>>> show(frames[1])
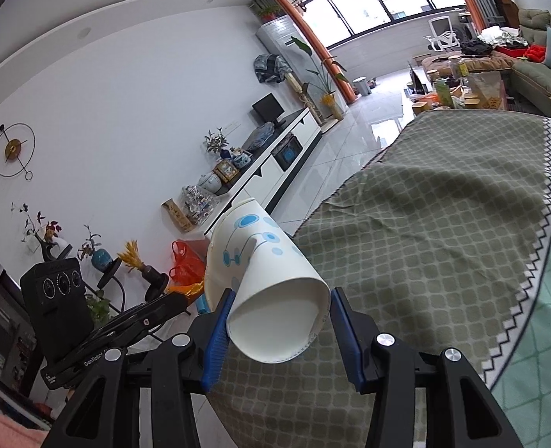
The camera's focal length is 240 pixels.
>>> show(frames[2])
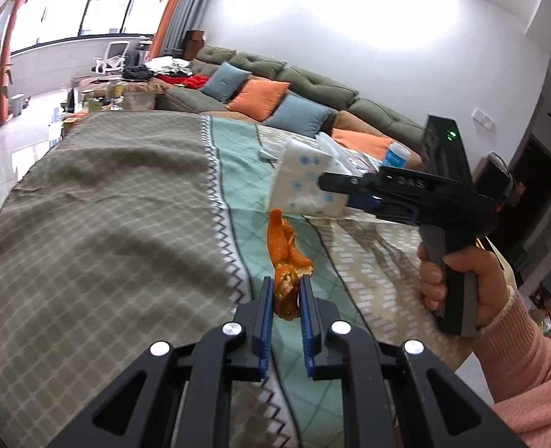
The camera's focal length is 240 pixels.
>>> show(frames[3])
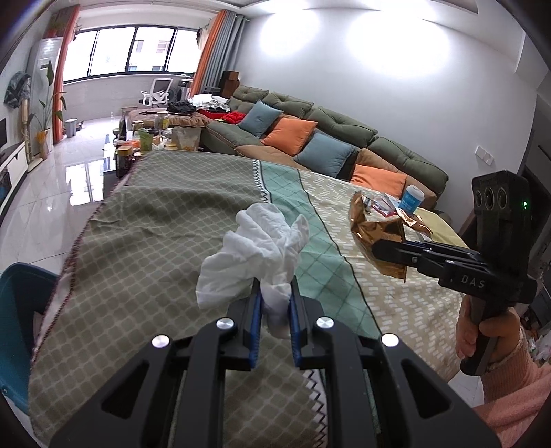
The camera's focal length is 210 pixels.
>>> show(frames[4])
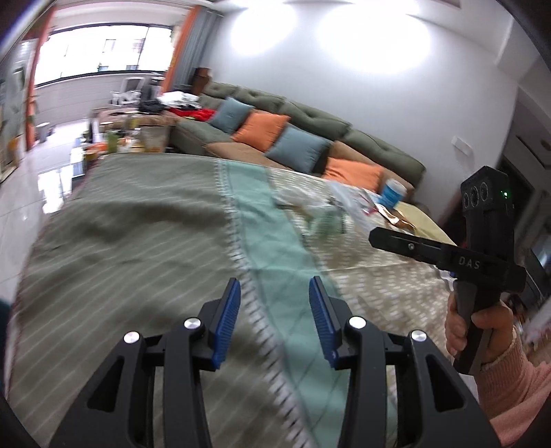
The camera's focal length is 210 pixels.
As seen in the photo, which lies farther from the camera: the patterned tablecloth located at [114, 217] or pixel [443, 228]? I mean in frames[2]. I'd go with pixel [443, 228].
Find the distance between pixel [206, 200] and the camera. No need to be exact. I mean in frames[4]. 23 cm, roughly.
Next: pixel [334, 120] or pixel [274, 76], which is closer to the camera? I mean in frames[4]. That would be pixel [334, 120].
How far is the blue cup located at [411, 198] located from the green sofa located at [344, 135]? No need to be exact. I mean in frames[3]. roughly 127 cm
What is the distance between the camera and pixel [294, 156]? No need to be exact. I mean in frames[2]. It's roughly 22 cm from the lens.
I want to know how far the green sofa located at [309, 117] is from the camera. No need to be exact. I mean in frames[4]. The green sofa located at [309, 117] sits about 156 cm away.
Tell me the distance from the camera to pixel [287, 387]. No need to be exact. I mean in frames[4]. The depth is 11 cm.
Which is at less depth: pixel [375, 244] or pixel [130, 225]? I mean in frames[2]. Pretty sure it's pixel [130, 225].
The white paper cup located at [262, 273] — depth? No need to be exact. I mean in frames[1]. Roughly 10 cm from the viewpoint.
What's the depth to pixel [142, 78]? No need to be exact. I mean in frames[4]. The depth is 229 cm.
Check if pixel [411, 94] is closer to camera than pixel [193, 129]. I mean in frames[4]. Yes.
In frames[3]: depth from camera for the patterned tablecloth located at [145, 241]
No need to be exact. 17 cm or so.
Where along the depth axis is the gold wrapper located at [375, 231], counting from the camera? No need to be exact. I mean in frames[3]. About 18 cm.
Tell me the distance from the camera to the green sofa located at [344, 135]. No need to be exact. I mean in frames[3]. Roughly 152 cm.
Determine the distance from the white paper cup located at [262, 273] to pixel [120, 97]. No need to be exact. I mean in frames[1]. They're about 195 cm apart.
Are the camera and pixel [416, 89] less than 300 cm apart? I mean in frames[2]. Yes.
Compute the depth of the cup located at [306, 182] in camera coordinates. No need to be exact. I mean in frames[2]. Looks like 23 cm.
